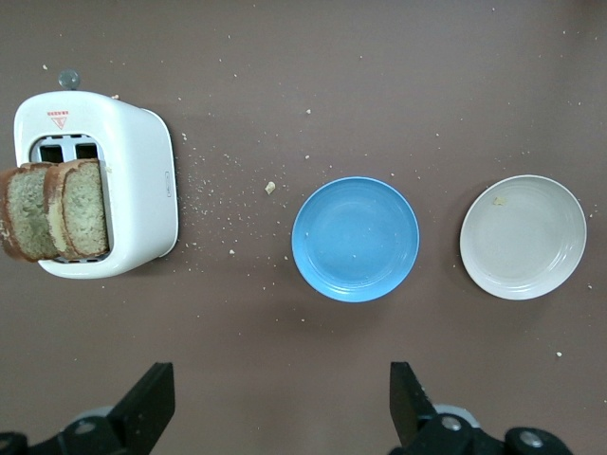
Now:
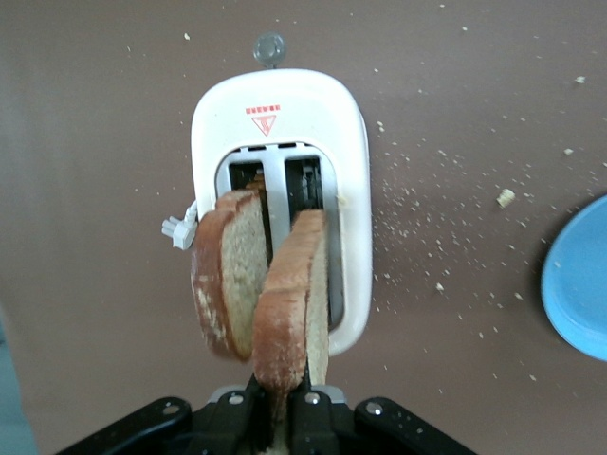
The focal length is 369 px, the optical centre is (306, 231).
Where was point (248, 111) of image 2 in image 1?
[48, 114]
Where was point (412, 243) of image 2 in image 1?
[210, 219]
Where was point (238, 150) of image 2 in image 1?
[44, 137]
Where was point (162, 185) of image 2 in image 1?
hidden
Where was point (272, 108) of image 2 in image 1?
[64, 113]
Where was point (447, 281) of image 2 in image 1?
[237, 247]
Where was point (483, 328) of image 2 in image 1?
[265, 283]
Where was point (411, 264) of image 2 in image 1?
[211, 235]
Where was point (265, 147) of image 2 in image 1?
[62, 136]
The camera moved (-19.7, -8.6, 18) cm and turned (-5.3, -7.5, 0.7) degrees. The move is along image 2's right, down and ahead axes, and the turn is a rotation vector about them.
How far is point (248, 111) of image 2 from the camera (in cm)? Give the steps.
Match in image 1: (48, 114)
Lens distortion: small
With the camera's turn undone = (48, 114) rotated by (5.3, 7.5, -0.7) degrees = (106, 89)
Parallax in x = 106 − 248 = -142 px
Pixels from centre = 106 − 306 = -200 px
Depth = (focal length × move right − pixels from centre × move ahead) ÷ parallax = (369 × (-19.7) − (-200) × 18) ÷ (-142) = (-7269.3 − (-3600)) ÷ (-142) = -3669.3 ÷ (-142) = 25.8 cm
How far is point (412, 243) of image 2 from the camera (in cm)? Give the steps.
Match in image 1: (210, 219)
Lens distortion: small
With the camera's turn undone = (210, 219) rotated by (5.3, 7.5, -0.7) degrees = (259, 186)
Parallax in x = 259 − 412 = -153 px
Pixels from centre = 259 − 306 = -47 px
Depth = (focal length × move right − pixels from centre × move ahead) ÷ parallax = (369 × (-19.7) − (-47) × 18) ÷ (-153) = (-7269.3 − (-846)) ÷ (-153) = -6423.3 ÷ (-153) = 42.0 cm
